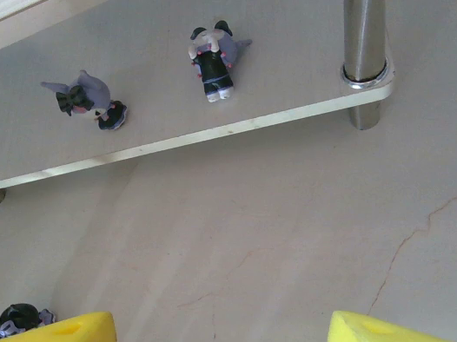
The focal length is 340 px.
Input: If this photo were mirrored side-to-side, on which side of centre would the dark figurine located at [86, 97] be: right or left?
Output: Right.
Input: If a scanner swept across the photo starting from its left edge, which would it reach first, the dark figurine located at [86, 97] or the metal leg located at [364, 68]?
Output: The dark figurine.
